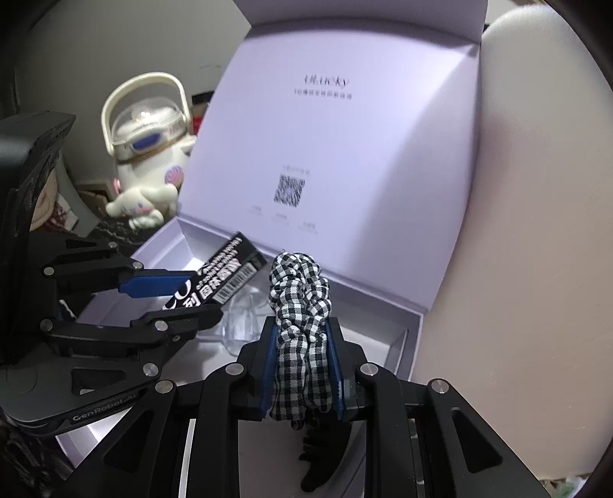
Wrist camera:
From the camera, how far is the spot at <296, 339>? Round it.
10 centimetres.
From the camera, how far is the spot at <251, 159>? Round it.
16 centimetres.
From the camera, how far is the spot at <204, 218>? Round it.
18 centimetres.
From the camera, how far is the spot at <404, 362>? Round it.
12 centimetres.
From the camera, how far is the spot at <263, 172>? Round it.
16 centimetres.
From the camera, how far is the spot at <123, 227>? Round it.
28 centimetres.
